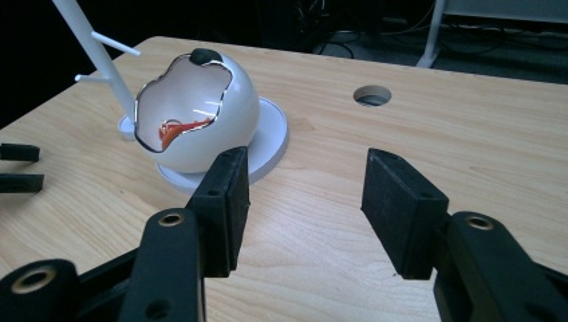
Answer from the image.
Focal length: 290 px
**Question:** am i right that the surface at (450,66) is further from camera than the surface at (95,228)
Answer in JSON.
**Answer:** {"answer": true}

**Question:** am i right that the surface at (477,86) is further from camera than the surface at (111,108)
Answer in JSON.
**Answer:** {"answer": false}

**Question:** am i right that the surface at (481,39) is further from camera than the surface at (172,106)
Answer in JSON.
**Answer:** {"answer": true}

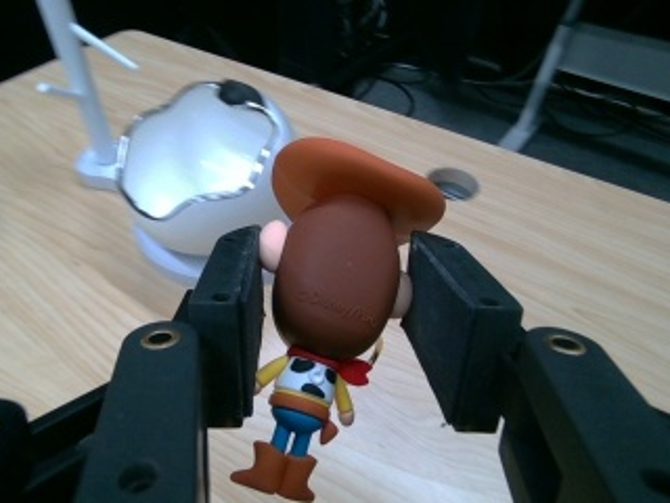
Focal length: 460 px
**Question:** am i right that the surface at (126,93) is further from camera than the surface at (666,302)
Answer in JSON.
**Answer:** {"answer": true}

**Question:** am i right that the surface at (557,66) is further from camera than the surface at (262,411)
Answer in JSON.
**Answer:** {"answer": true}

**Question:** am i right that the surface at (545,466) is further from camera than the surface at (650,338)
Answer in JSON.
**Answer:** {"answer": false}

